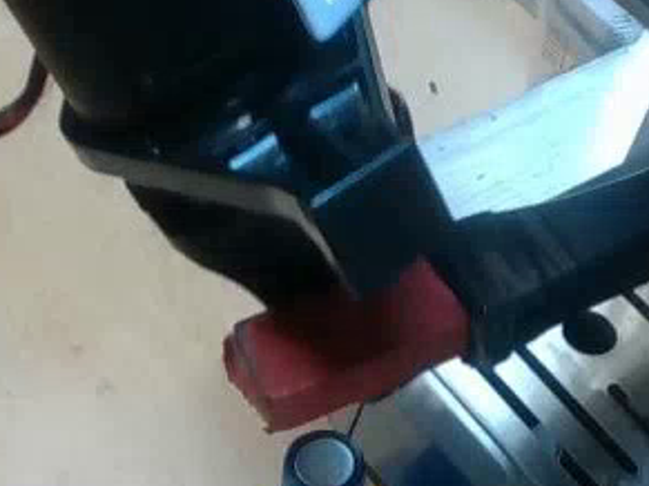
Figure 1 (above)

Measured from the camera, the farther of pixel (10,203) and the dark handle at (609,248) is pixel (10,203).
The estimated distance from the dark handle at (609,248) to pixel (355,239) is 9.5 centimeters.
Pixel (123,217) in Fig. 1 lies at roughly 55.9 centimeters from the camera.
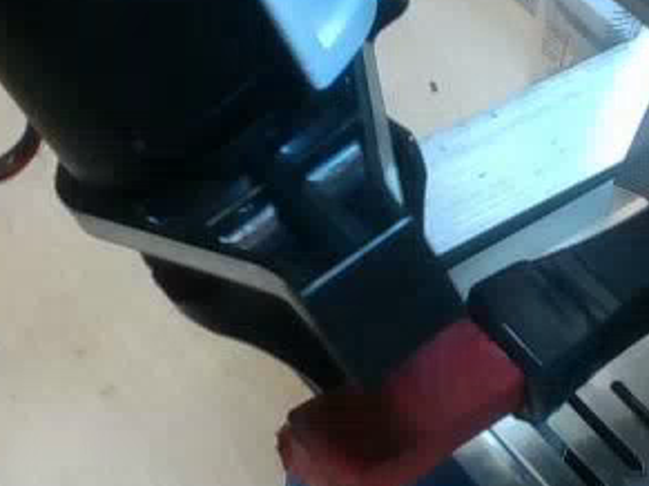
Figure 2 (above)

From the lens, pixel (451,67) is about 62.6 centimeters away.
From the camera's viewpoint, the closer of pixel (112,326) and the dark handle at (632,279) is the dark handle at (632,279).
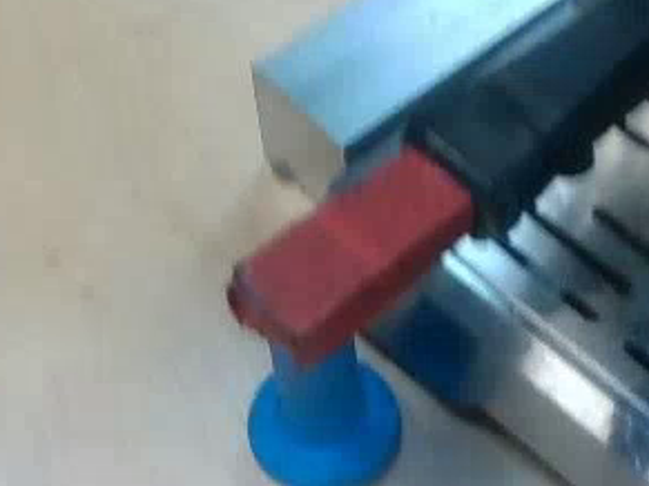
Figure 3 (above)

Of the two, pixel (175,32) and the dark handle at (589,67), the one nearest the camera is the dark handle at (589,67).
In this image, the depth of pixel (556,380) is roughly 40.0 centimeters.
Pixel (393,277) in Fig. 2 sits 20.3 centimeters from the camera.
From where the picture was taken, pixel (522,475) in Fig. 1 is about 42.2 centimeters away.
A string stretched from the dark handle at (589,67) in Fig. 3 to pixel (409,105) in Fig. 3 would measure 19.5 centimeters.
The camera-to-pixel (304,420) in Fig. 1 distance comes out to 28.9 centimeters.
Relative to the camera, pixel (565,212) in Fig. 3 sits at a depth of 43.4 centimeters.
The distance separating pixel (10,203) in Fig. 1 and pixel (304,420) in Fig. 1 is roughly 30.2 centimeters.
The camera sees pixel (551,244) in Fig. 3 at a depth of 42.7 centimeters.
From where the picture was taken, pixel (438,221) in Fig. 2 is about 49.4 centimeters away.
